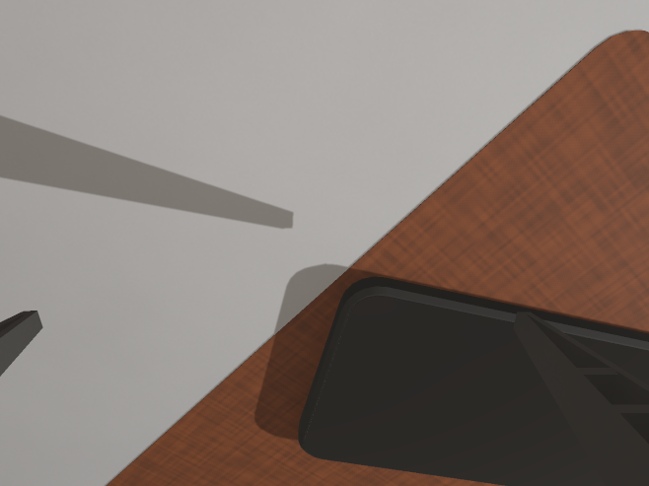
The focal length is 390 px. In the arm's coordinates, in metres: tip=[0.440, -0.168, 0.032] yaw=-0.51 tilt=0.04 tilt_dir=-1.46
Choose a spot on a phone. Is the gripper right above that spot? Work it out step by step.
Phone: at (458, 387)
Spot straight below the gripper: (286, 263)
Error right in the image ≈ 0.053 m
Error up in the image ≈ -0.041 m
Image right, in the arm's axes = (cos(yaw), sin(yaw)) = (cos(-0.51), sin(-0.51)) = (0.873, -0.488)
Image up, in the arm's axes = (-sin(yaw), cos(yaw)) = (0.488, 0.873)
Move = error right * image right + error up * image up = 0.053 * (0.873, -0.488) + (-0.041) * (0.488, 0.873) = (0.026, -0.062) m
New position = tip + move = (0.440, -0.168) + (0.026, -0.062) = (0.466, -0.230) m
Length of the move = sqrt(0.026^2 + (-0.062)^2) = 0.067 m
Lined up (within 0.02 m)? 0.067 >= 0.02, so no
